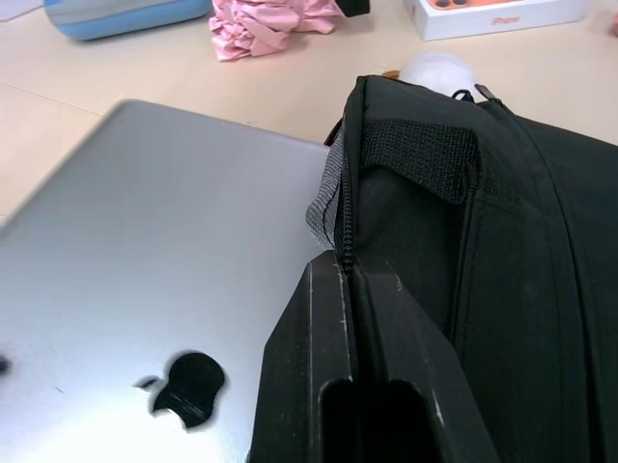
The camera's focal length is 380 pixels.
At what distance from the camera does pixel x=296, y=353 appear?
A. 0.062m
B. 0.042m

A

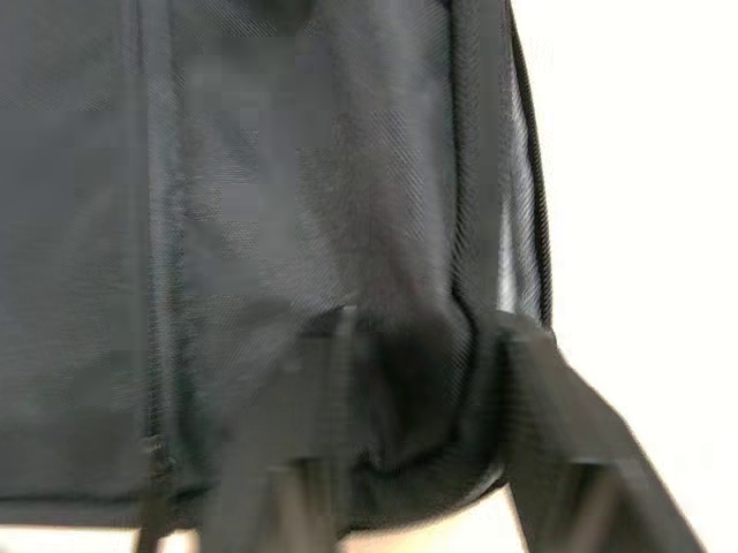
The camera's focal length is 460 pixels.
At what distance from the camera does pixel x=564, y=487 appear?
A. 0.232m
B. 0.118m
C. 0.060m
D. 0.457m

C

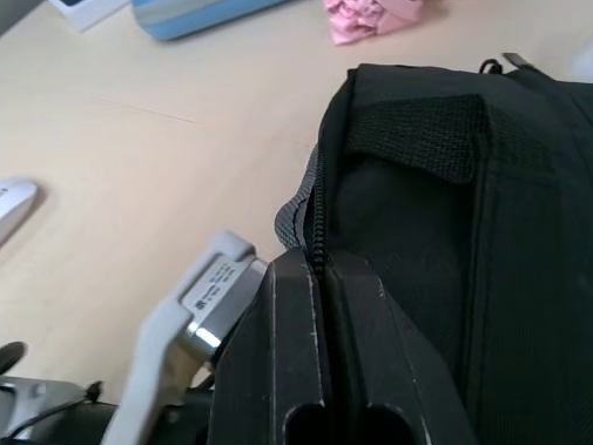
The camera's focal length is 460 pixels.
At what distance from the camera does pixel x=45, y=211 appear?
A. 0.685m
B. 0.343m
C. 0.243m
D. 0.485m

B

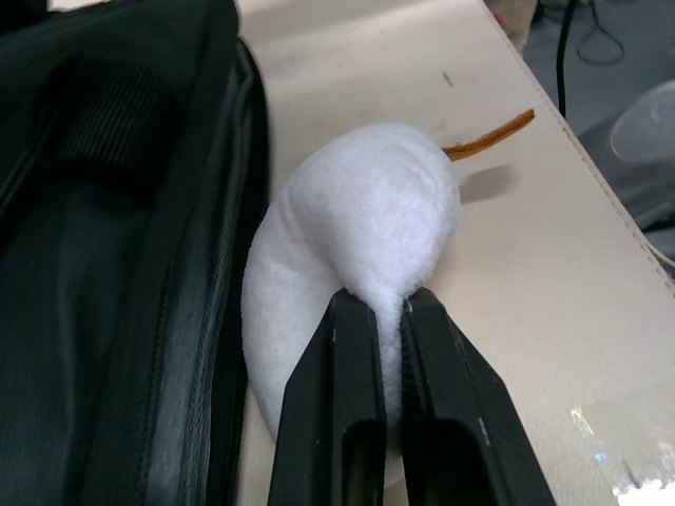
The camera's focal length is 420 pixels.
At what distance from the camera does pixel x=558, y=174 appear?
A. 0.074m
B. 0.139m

B

